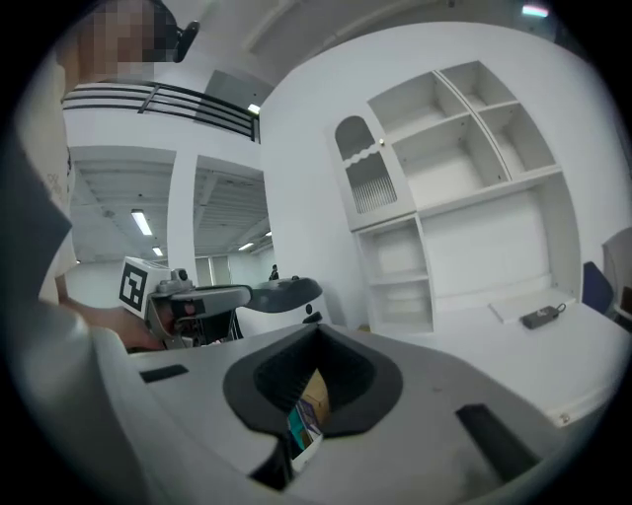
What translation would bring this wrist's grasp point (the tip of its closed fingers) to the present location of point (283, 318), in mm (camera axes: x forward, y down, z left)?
(537, 270, 148)

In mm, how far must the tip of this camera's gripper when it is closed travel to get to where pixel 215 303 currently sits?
133

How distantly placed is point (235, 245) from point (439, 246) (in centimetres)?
607.4

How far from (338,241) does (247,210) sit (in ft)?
9.392

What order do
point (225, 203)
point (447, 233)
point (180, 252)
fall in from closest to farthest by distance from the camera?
point (447, 233)
point (180, 252)
point (225, 203)

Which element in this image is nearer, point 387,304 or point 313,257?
point 387,304

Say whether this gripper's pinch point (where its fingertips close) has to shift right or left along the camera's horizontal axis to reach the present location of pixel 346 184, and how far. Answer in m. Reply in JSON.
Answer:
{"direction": "right", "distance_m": 0.147}

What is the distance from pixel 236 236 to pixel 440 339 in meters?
5.380

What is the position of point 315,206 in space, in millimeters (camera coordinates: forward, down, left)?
(1151, -334, 15)

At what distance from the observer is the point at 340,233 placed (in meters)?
1.021

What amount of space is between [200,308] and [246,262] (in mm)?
6856

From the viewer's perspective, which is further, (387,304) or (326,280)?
(326,280)

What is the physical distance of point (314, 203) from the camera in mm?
1158

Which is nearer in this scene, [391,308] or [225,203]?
[391,308]

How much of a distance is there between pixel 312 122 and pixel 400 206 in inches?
47.30

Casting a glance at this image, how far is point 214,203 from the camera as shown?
2469 millimetres

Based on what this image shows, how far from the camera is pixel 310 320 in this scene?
744mm

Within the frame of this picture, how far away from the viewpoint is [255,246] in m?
5.660

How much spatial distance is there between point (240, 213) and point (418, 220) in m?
3.528

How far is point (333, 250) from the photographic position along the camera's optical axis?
1067 millimetres

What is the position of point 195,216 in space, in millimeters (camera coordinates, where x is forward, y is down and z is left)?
(2351, -619, 2350)

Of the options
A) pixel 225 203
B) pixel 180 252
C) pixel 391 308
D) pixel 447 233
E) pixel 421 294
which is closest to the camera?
pixel 447 233

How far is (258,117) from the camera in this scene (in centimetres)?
193.7

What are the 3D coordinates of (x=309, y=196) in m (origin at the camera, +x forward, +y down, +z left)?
(1.188, -0.430, 0.064)

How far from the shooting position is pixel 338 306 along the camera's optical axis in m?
1.061

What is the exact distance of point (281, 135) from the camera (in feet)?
4.626

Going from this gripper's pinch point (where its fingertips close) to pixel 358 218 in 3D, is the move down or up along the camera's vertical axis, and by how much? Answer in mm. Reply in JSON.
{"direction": "up", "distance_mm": 191}
